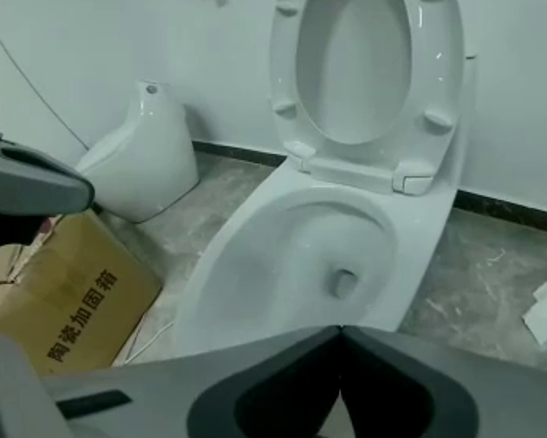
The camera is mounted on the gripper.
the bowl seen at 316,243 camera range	55.9 cm.
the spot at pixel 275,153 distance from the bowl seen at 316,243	73.6 cm.
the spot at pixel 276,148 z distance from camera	115.1 cm.
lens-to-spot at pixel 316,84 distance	40.3 cm.
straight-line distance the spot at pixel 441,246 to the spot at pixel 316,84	63.1 cm.
